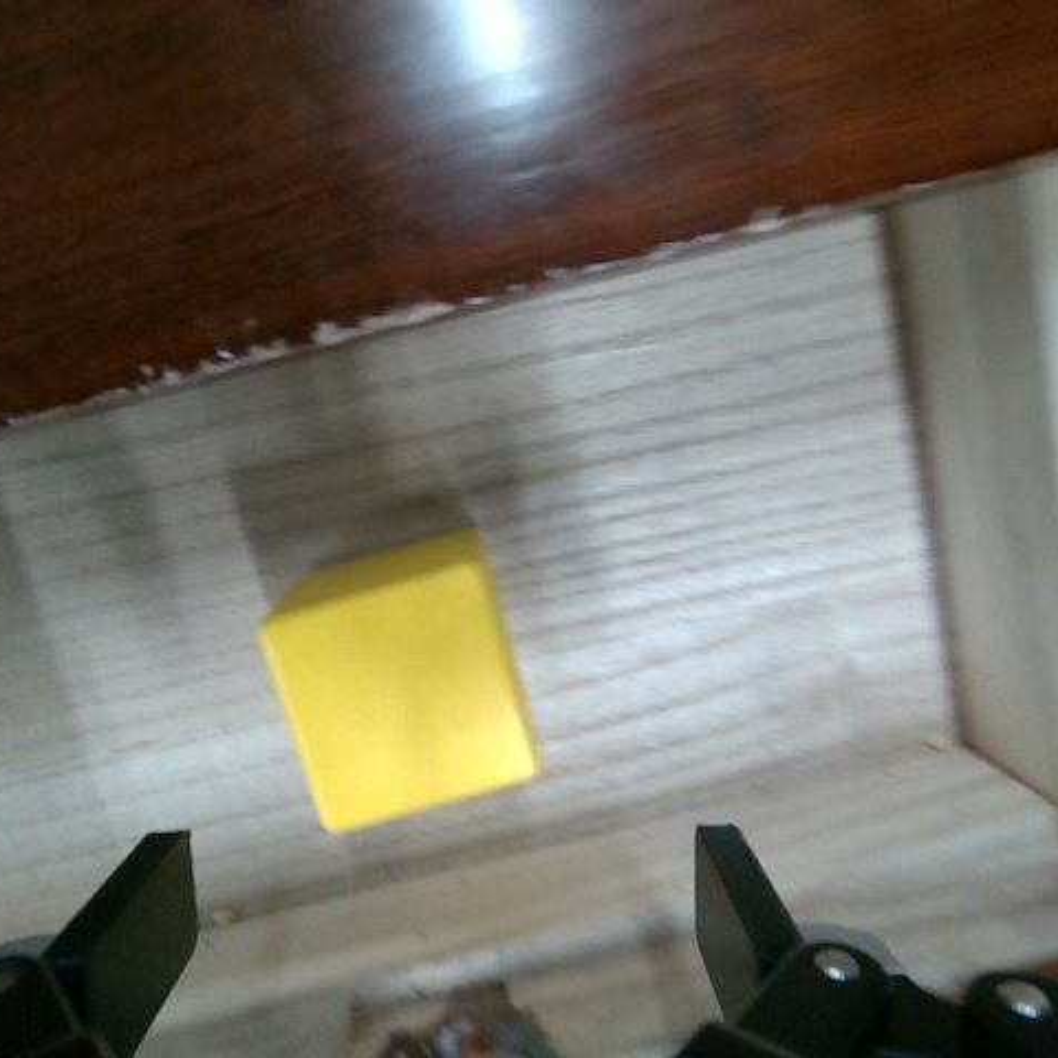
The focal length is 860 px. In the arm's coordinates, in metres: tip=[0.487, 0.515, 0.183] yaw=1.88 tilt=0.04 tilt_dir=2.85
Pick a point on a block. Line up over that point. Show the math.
Block: pixel (402, 682)
Spot straight below the gripper: (447, 811)
Gap right in the picture: about -0.009 m
Gap up in the picture: about 0.029 m
Picture right, in the arm's axes = (cos(yaw), sin(yaw)) = (cos(1.88), sin(1.88)) = (-0.304, 0.953)
Picture up, in the arm's axes = (-sin(yaw), cos(yaw)) = (-0.953, -0.304)
Move = gap right * picture right + gap up * picture up = -0.009 * (-0.304, 0.953) + 0.029 * (-0.953, -0.304) = (-0.025, -0.017) m
Target = tip + move = (0.487, 0.515) + (-0.025, -0.017) = (0.462, 0.498) m
Length of the move = sqrt((-0.025)^2 + (-0.017)^2) = 0.030 m
Lined up before the move (within 0.02 m)? 0.030 >= 0.02, so no
